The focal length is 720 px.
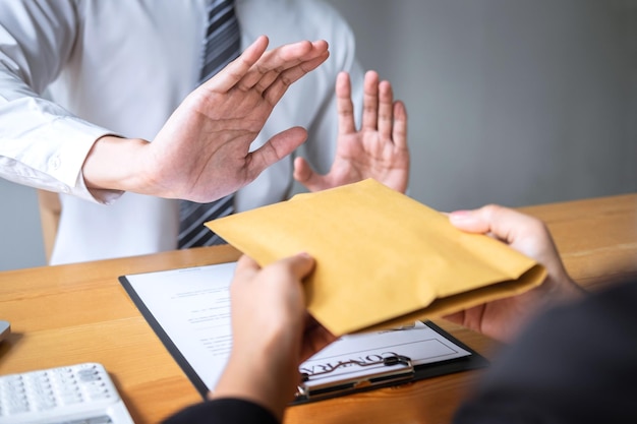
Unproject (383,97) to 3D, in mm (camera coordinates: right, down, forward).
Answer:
(110, -195, 1218)

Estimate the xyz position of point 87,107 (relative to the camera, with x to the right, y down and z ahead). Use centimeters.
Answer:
(-44, -20, 137)

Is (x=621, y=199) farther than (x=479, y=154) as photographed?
No

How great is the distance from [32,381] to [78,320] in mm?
178

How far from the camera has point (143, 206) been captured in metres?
1.39

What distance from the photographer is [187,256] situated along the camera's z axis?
1053 mm

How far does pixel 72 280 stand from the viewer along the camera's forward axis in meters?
0.95

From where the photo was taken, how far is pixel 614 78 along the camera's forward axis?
2.70 meters

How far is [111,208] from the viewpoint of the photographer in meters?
1.38

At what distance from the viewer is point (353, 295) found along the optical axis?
0.53 metres

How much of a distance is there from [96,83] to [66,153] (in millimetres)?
369

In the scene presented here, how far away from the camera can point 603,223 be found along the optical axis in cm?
121

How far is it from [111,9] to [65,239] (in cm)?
45

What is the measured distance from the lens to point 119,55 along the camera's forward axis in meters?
1.35

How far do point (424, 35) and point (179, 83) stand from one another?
1.18 meters

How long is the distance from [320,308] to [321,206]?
0.17 metres

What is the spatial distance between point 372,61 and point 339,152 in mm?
1091

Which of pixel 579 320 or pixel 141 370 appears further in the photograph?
pixel 141 370

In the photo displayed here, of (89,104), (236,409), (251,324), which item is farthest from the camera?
(89,104)

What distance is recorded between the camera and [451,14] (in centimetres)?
236

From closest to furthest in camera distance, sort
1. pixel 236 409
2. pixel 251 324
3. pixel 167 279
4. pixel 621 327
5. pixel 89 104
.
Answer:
pixel 621 327 < pixel 236 409 < pixel 251 324 < pixel 167 279 < pixel 89 104

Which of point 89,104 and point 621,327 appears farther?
point 89,104

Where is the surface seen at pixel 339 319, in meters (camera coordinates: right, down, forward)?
(0.01, 0.08, 0.50)
